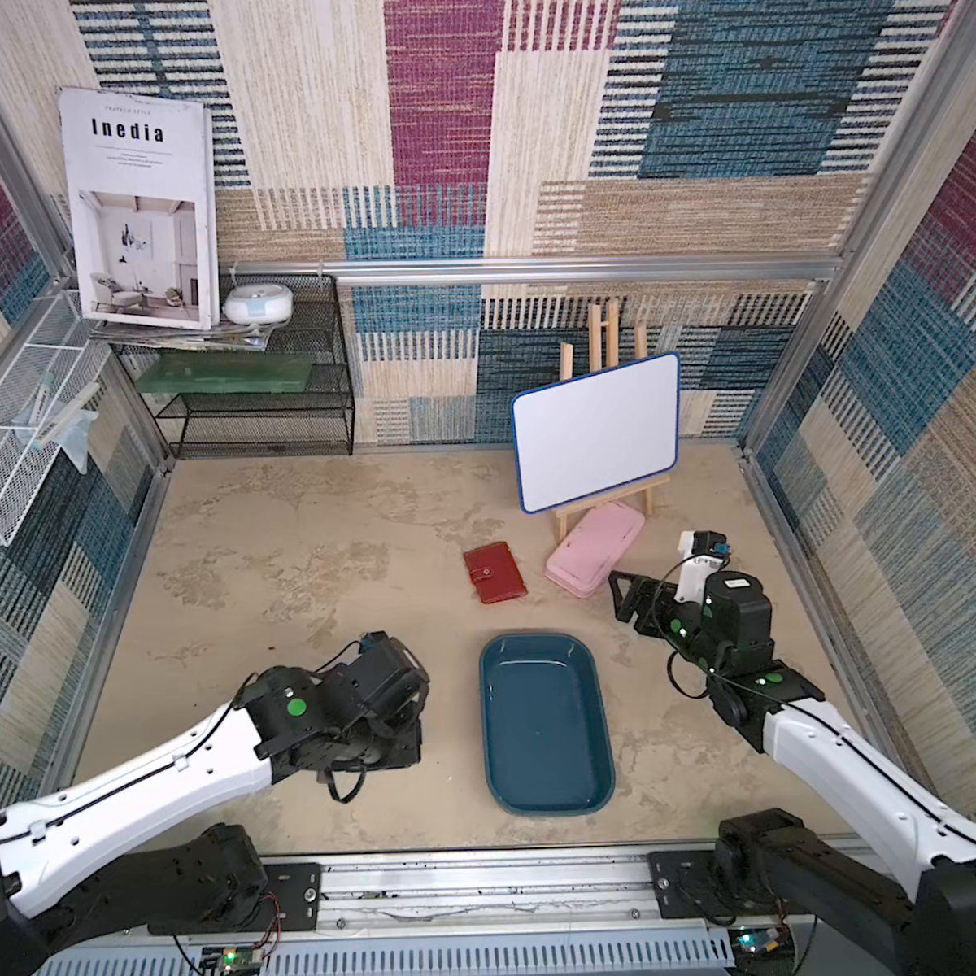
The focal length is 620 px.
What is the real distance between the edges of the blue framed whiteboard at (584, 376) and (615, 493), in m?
0.219
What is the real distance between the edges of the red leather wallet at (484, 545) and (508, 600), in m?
0.105
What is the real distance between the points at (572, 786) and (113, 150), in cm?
99.8
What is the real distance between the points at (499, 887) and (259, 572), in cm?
59.7
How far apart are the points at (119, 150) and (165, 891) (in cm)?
83.4
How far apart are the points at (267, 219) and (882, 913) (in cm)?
104.6
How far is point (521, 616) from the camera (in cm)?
99.8
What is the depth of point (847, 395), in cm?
98.3
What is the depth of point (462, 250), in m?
0.960
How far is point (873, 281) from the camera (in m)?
0.920
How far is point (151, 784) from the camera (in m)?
0.456
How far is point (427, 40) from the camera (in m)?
0.736
